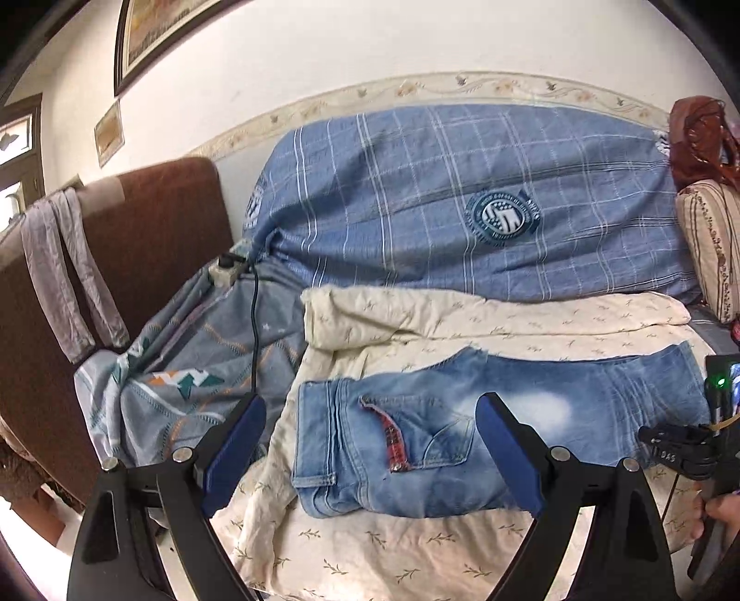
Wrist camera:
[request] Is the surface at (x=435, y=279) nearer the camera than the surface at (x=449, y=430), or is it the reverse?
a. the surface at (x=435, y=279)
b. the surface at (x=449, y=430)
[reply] b.
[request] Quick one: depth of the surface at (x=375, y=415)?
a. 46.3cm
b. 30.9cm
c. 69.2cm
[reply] b.
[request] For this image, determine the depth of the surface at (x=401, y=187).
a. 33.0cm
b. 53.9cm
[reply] b.
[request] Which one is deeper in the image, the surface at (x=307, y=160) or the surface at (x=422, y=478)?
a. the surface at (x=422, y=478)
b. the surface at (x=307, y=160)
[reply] b.
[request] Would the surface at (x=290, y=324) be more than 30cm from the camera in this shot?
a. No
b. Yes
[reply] b.
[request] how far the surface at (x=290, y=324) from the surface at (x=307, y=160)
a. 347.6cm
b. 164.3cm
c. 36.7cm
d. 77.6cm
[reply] c.
